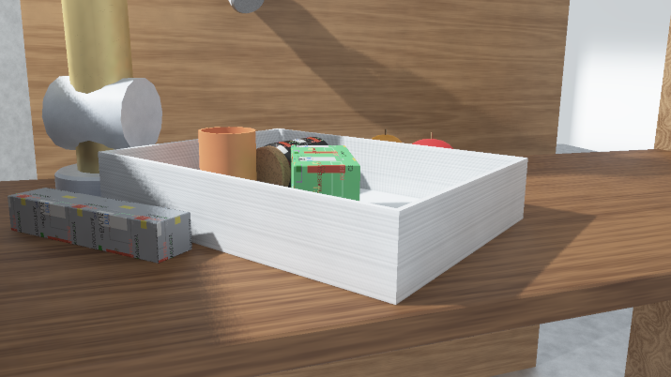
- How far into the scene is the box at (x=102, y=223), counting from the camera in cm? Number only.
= 53.2
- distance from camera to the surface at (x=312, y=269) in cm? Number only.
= 47.3
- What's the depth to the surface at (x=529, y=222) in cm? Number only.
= 64.5
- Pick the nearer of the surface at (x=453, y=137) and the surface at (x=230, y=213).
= surface at (x=230, y=213)
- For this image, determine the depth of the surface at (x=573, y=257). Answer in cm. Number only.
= 53.2
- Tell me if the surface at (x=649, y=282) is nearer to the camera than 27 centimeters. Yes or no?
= no
